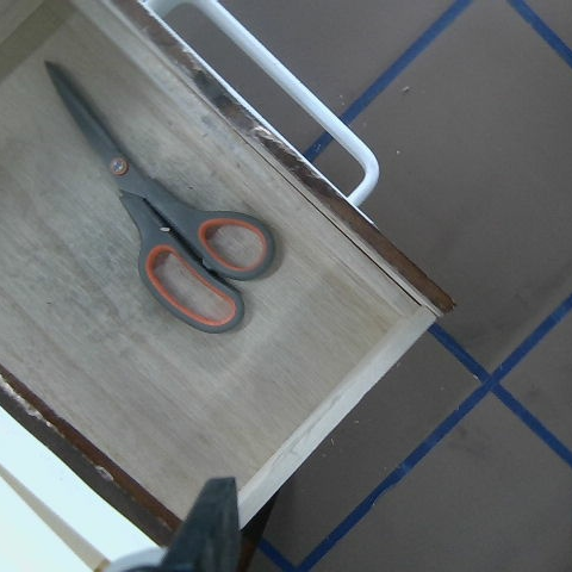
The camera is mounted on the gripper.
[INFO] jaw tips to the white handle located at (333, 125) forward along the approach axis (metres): 0.177
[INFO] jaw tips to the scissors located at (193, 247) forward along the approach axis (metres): 0.181
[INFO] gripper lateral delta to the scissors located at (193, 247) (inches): left: 4.5
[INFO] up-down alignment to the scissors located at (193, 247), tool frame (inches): up: 2.5
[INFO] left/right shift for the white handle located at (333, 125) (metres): left: 0.030
